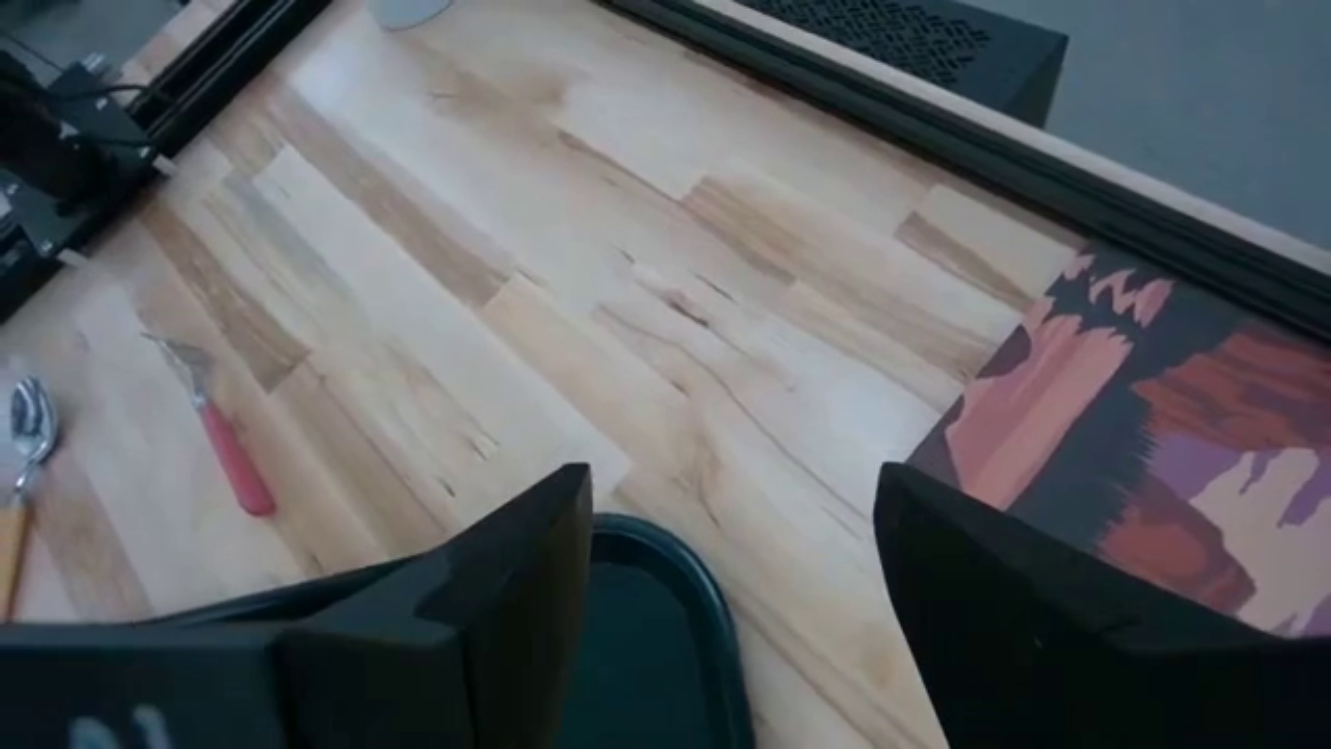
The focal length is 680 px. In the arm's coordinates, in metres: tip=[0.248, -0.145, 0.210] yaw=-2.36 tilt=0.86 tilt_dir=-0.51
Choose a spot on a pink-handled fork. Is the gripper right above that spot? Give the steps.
Pink-handled fork: at (219, 442)
Going straight down, the gripper lands at: (852, 637)
Error right in the picture: about -0.383 m
Error up in the picture: about 0.127 m
Picture right, in the arm's axes = (cos(yaw), sin(yaw)) = (cos(-2.36), sin(-2.36)) = (-0.710, -0.704)
Picture up, in the arm's axes = (-sin(yaw), cos(yaw)) = (0.704, -0.710)
Move = error right * picture right + error up * picture up = -0.383 * (-0.710, -0.704) + 0.127 * (0.704, -0.710) = (0.361, 0.179) m
Target = tip + move = (0.248, -0.145) + (0.361, 0.179) = (0.609, 0.034) m
Length of the move = sqrt(0.361^2 + 0.179^2) = 0.403 m
Lined up (within 0.02 m)? 0.403 >= 0.02, so no
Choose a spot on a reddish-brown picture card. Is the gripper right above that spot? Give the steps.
Reddish-brown picture card: at (1165, 435)
Going straight down, the gripper lands at: (852, 637)
Error right in the picture: about 0.140 m
Error up in the picture: about 0.075 m
Picture right, in the arm's axes = (cos(yaw), sin(yaw)) = (cos(-2.36), sin(-2.36)) = (-0.710, -0.704)
Picture up, in the arm's axes = (-sin(yaw), cos(yaw)) = (0.704, -0.710)
Move = error right * picture right + error up * picture up = 0.140 * (-0.710, -0.704) + 0.075 * (0.704, -0.710) = (-0.047, -0.152) m
Target = tip + move = (0.248, -0.145) + (-0.047, -0.152) = (0.201, -0.297) m
Length of the move = sqrt((-0.047)^2 + (-0.152)^2) = 0.159 m
Lined up (within 0.02 m)? 0.159 >= 0.02, so no
